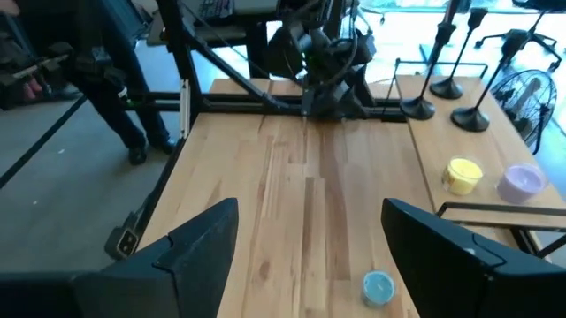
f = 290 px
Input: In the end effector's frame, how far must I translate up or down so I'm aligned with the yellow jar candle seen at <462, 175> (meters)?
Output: down: 0.118
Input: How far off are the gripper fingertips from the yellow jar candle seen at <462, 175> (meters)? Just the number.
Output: 0.409
